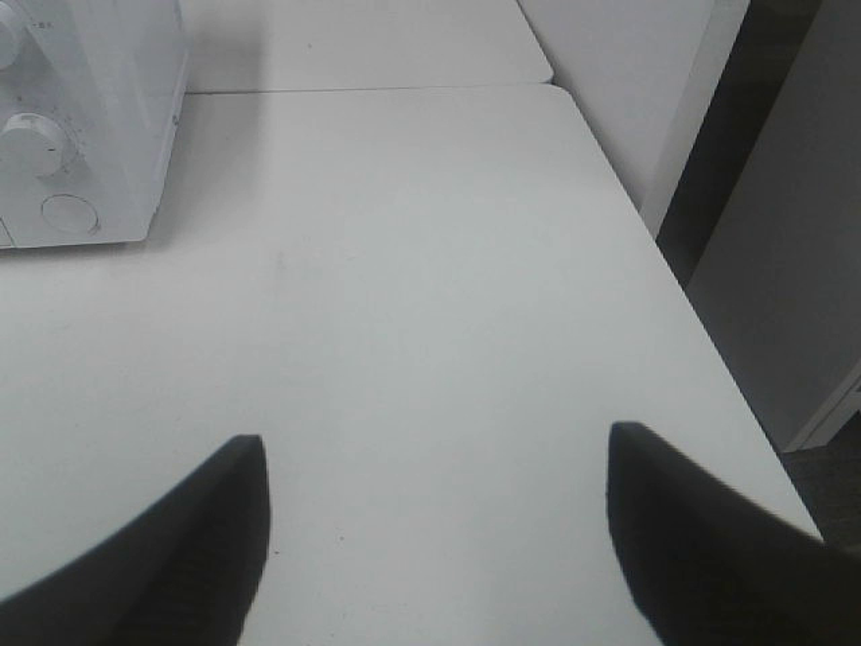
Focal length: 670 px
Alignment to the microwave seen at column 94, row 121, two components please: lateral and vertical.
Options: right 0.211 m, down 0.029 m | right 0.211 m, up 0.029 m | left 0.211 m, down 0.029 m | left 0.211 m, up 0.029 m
left 0.211 m, up 0.029 m
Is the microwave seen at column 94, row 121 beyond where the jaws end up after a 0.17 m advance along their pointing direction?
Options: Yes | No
Yes
